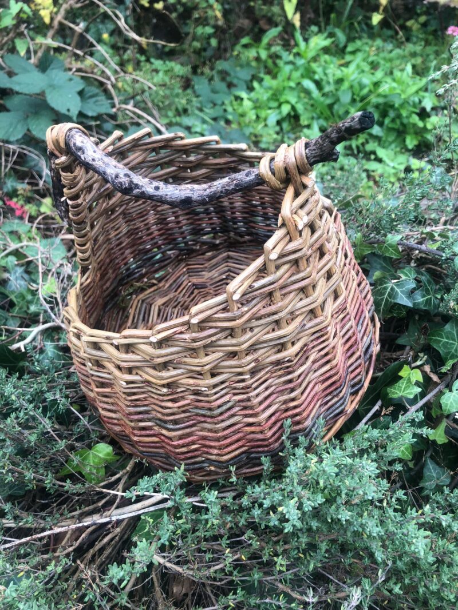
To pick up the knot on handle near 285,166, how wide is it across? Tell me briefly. 4.7cm, roughly.
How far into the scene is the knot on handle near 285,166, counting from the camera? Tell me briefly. 73.3cm, roughly.
